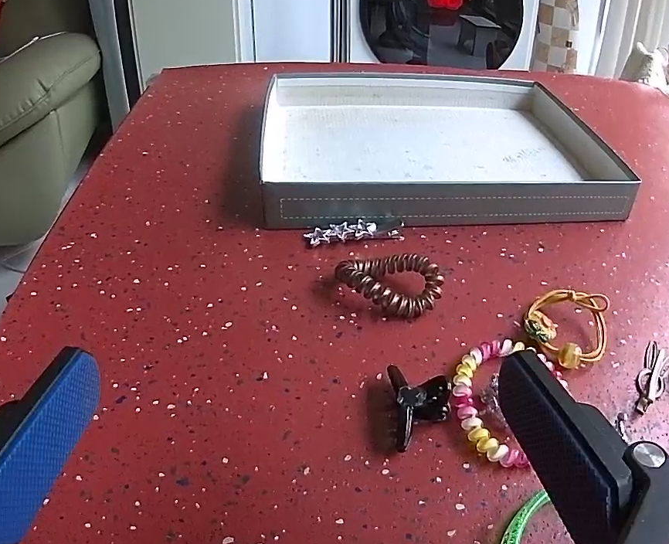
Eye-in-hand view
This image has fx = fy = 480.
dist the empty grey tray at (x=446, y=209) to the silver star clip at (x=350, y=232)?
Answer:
approx. 0.069 meters
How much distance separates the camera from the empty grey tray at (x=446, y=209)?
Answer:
approx. 0.315 meters
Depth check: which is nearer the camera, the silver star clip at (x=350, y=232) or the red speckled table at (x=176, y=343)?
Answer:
the red speckled table
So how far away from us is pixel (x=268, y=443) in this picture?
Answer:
approx. 0.204 meters
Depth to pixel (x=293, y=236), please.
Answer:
approx. 0.312 meters
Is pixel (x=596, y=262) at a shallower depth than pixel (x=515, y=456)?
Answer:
no
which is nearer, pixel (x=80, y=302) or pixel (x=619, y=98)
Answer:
pixel (x=80, y=302)
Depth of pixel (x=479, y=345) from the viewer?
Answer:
approx. 0.240 meters
